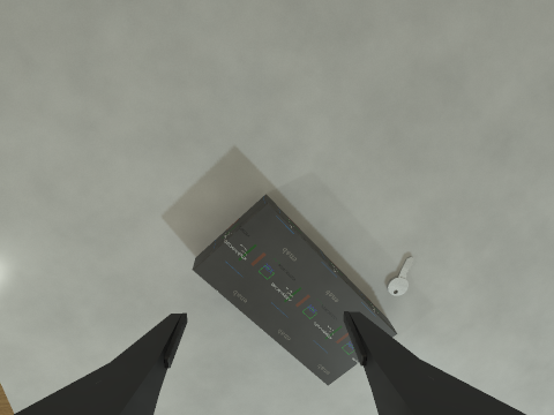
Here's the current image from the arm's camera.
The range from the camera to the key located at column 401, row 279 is 12.1 inches.
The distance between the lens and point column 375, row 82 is 10.0 inches.
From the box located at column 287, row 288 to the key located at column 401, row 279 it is 4.1 inches.
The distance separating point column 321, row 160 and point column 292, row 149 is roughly 1.0 inches.
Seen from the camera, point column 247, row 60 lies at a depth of 9.5 inches.
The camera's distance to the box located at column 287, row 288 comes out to 10.9 inches.
